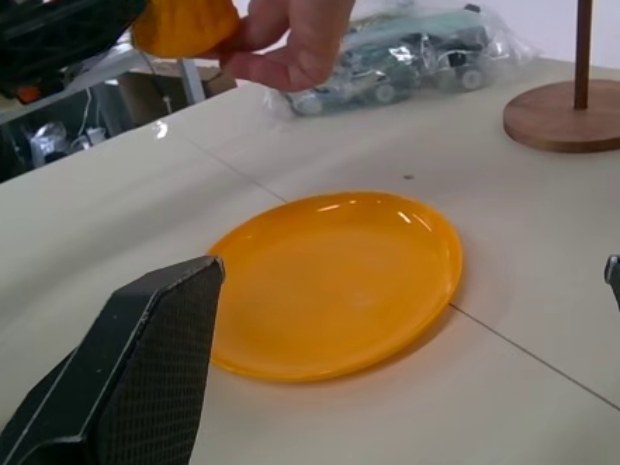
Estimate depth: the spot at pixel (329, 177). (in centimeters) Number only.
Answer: 53.3
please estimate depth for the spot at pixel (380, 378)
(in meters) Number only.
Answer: 0.309
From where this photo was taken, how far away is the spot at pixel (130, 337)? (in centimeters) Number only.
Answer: 6.8
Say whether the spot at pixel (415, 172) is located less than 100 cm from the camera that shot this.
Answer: Yes
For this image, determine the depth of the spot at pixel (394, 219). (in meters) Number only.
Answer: 0.426
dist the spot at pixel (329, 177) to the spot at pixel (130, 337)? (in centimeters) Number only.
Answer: 47.1
